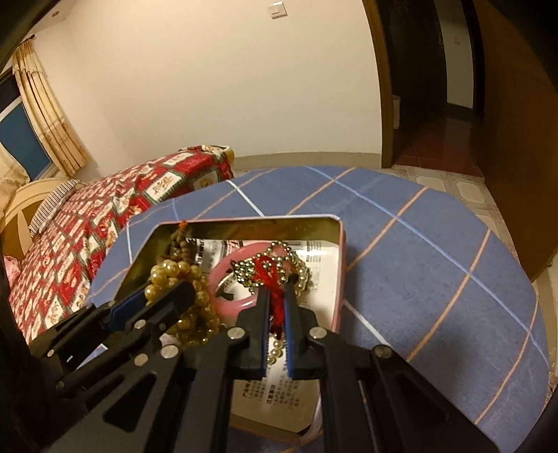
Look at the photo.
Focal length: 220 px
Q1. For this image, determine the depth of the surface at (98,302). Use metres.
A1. 0.22 metres.

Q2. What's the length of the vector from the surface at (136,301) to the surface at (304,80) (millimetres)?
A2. 1236 millimetres.

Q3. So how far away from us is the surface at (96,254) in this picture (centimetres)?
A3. 30 centimetres.

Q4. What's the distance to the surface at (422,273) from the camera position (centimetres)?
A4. 14 centimetres.

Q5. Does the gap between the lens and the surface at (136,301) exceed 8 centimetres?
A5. Yes.

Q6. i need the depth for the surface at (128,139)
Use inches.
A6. 62 inches.

